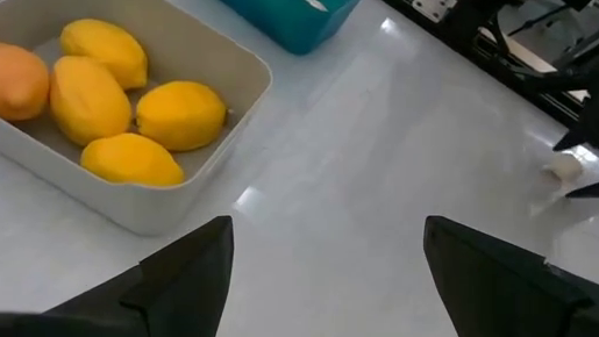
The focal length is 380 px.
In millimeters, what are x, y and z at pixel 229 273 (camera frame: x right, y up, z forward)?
(-19, -29, 102)

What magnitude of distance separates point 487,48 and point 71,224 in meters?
0.615

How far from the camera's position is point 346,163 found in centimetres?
37.1

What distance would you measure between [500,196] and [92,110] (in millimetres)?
417

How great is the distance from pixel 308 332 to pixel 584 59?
5.516 ft

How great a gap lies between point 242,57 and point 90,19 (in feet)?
0.457

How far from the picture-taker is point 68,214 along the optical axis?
0.250 meters

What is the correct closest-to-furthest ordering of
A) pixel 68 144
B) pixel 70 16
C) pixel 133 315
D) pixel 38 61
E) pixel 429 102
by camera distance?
pixel 133 315, pixel 38 61, pixel 68 144, pixel 70 16, pixel 429 102

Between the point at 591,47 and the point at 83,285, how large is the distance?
5.841ft

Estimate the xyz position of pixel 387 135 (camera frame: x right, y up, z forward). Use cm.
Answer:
(9.8, 3.6, 41.8)

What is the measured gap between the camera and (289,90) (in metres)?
0.399

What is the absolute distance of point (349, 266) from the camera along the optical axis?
30.9 cm

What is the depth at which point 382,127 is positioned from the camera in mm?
423

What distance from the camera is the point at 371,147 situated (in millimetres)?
398

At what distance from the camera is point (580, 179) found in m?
0.498

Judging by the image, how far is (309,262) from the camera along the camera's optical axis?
0.298m

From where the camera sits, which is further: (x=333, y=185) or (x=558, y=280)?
(x=333, y=185)

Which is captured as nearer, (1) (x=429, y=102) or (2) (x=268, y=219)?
(2) (x=268, y=219)

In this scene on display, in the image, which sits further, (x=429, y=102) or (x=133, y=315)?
(x=429, y=102)

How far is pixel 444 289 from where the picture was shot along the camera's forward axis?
9.5cm

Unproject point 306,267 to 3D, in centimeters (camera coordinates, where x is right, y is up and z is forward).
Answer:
(0.5, -7.8, 29.4)

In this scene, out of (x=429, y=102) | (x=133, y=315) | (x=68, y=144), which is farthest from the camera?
(x=429, y=102)

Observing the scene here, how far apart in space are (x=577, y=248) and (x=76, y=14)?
0.564 m
